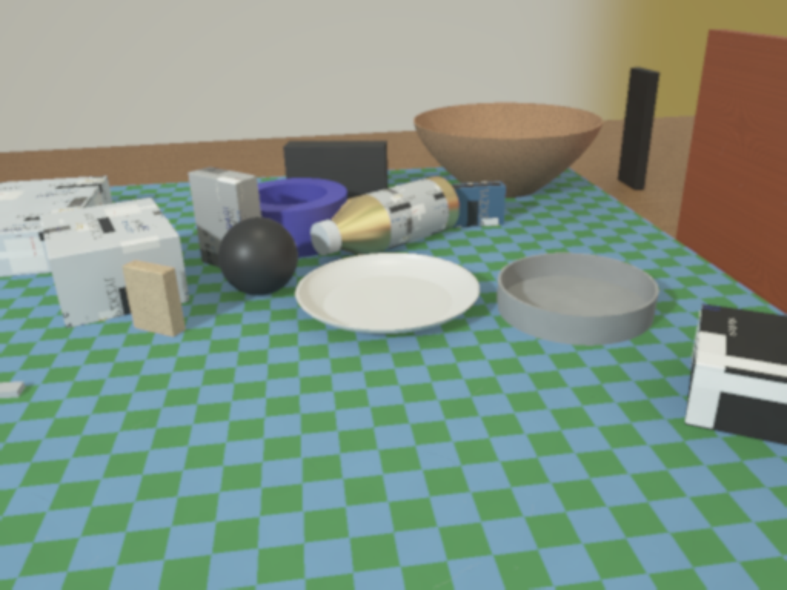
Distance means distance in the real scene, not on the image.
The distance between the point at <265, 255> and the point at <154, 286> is 8.9 cm.
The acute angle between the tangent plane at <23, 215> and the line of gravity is 90°.
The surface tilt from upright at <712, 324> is 90°.
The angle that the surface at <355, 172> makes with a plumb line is 0°.
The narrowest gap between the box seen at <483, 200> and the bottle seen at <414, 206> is 0.9 cm.
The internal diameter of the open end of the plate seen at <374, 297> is 14.5 cm.
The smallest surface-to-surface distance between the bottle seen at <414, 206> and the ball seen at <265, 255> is 3.6 cm.
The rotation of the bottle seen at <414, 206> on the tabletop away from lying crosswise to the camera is 41°.
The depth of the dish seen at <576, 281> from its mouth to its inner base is 2.1 cm.
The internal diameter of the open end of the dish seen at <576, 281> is 11.9 cm.
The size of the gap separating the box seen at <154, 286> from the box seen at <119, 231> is 1.9 cm.
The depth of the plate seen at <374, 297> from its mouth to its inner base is 1.3 cm.
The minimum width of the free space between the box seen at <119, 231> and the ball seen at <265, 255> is 2.8 cm.
